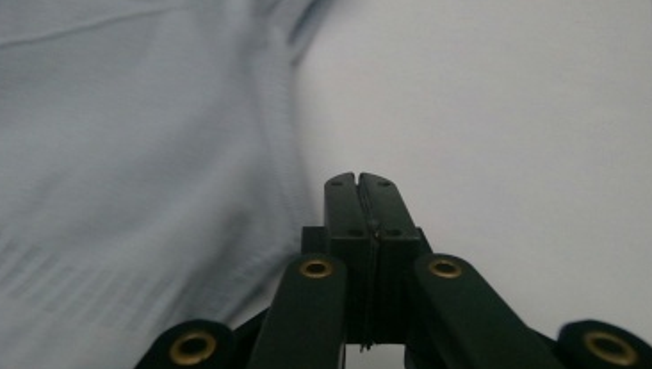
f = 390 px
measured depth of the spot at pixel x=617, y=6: 270mm.
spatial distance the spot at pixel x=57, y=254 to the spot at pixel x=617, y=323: 193mm.
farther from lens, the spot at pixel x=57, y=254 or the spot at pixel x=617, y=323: The spot at pixel x=617, y=323.
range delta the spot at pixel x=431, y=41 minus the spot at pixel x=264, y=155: 64mm.
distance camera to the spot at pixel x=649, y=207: 174mm.
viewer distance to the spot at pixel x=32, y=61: 173mm.
